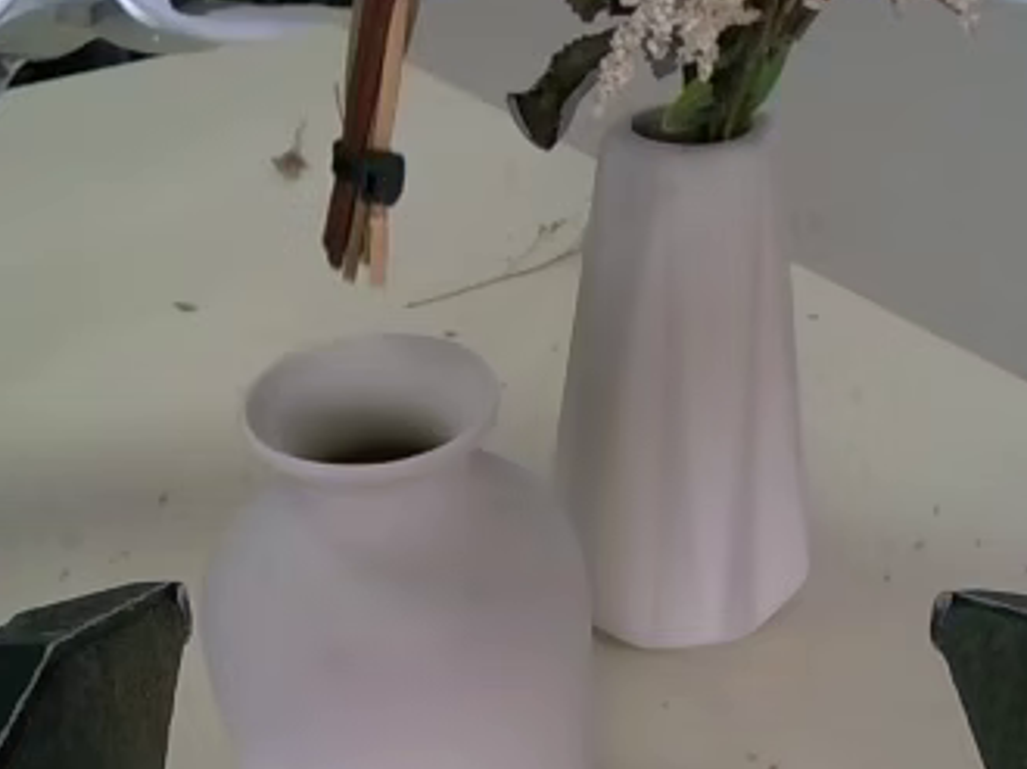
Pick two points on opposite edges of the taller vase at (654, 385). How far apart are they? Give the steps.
True span ≈ 6.0 cm
Edge pixels: (567, 392), (794, 375)
Span in pixels = √((794 - 567)² + (392 - 375)²) = 228 px
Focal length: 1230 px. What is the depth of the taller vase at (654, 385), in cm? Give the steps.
Depth = focal length × true span / span in pixels = 1230 × 6.0 / 228 = 32.4 cm
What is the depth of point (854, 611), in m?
0.375
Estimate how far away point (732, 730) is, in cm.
34.0
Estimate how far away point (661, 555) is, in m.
0.342
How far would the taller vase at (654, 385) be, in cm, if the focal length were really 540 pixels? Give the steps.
Depth = focal length × true span / span in pixels = 540 × 6.0 / 228 = 14.2 cm
